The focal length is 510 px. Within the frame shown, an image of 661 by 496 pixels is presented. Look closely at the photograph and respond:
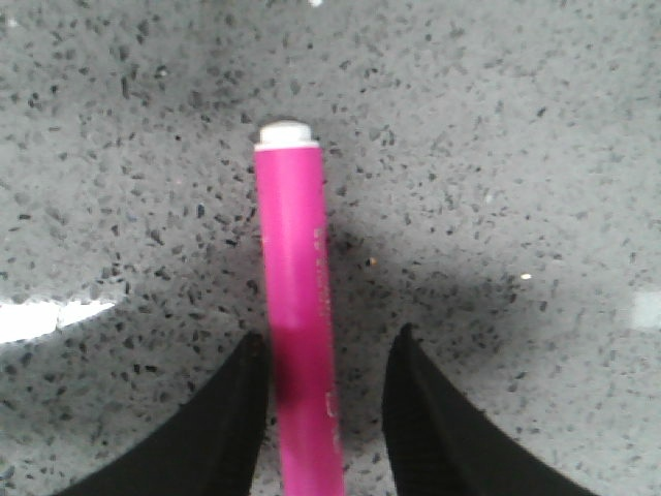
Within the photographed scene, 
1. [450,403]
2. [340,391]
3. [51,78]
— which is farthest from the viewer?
[340,391]

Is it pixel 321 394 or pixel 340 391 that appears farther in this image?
pixel 340 391

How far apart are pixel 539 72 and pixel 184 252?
11.0cm

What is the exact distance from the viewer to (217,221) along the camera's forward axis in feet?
0.422

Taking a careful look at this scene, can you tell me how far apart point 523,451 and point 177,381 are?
87 mm

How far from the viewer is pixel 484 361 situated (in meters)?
0.149

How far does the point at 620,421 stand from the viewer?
0.161m

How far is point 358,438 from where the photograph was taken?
14.2cm

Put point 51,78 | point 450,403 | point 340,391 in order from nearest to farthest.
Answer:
point 450,403
point 51,78
point 340,391

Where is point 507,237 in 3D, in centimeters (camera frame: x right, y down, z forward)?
(5.1, 0.3, 14.8)

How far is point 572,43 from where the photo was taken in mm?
148

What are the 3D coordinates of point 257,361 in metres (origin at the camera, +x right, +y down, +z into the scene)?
(-0.014, 0.025, 0.097)

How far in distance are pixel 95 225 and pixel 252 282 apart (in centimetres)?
4.0

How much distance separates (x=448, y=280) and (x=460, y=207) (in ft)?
0.069

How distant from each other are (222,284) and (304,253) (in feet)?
0.083

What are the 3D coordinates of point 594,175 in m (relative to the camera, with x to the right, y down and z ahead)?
(0.078, -0.016, 0.153)

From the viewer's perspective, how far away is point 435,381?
0.306 feet

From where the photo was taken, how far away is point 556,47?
5.79 inches

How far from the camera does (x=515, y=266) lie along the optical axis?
149mm

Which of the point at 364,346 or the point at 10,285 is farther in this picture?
the point at 364,346

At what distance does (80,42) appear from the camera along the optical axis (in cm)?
11.9

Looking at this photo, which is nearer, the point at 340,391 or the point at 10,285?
the point at 10,285

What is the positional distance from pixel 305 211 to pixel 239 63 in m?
0.042
